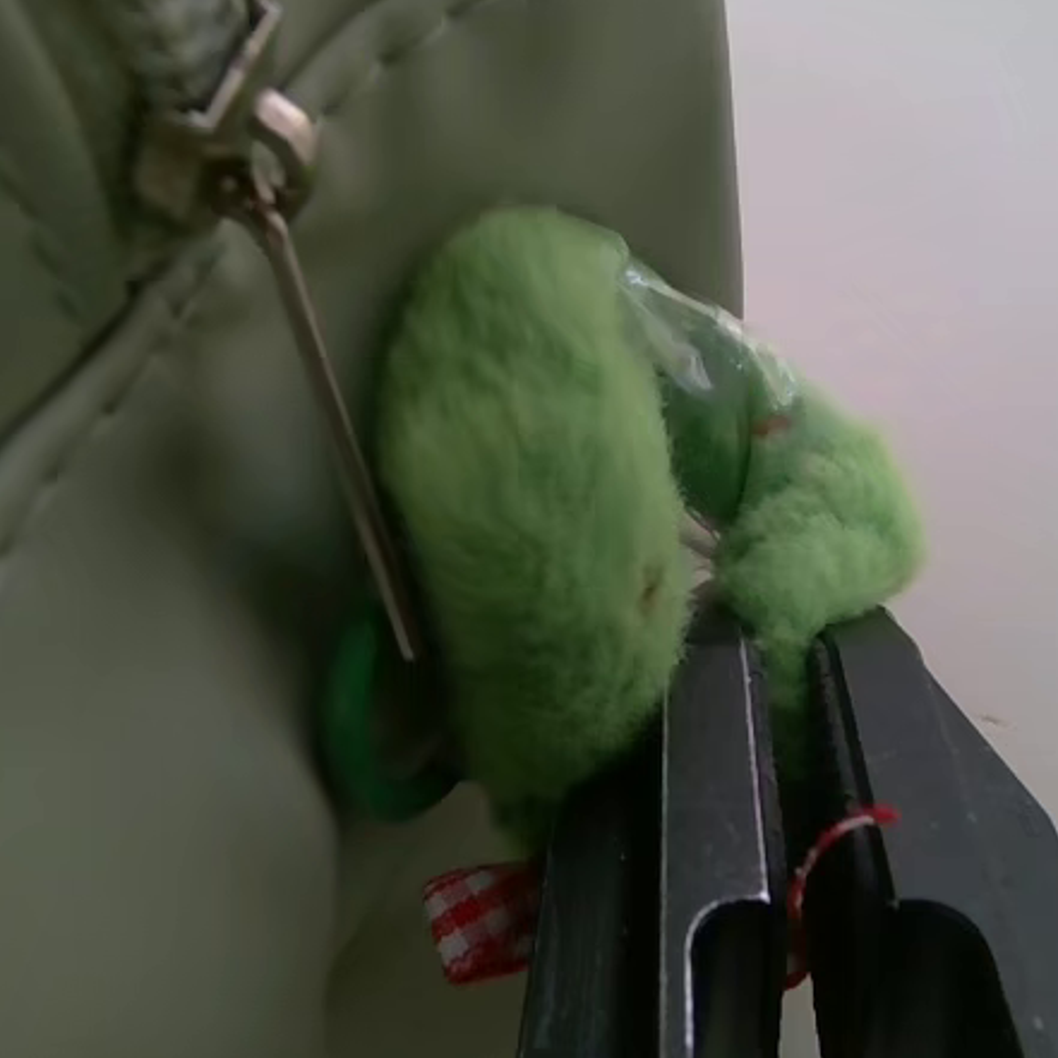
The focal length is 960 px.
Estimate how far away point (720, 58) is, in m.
0.088
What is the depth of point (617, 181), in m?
0.083
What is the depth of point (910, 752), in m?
0.065
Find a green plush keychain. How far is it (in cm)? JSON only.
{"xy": [572, 406], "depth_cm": 6.5}
